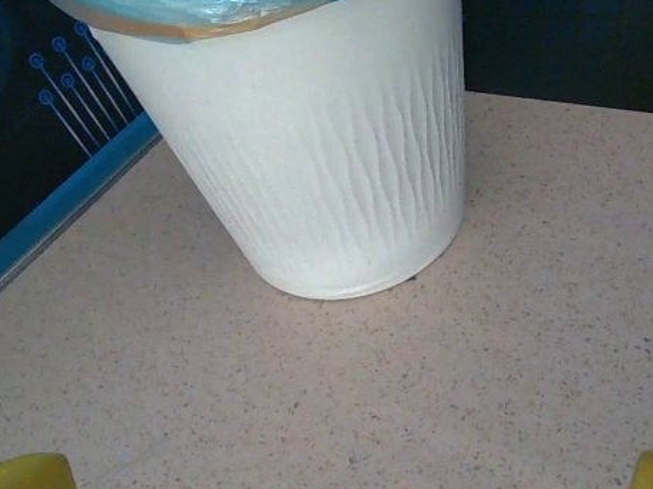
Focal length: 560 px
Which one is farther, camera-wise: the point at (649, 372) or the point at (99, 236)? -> point at (99, 236)
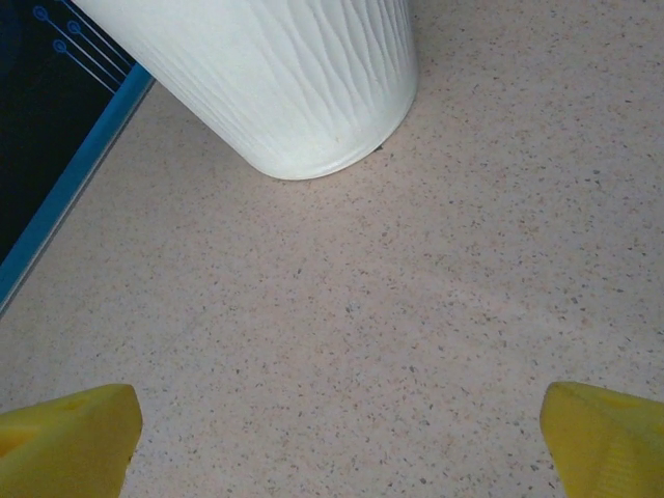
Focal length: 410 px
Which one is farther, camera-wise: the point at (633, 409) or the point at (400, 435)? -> point at (400, 435)
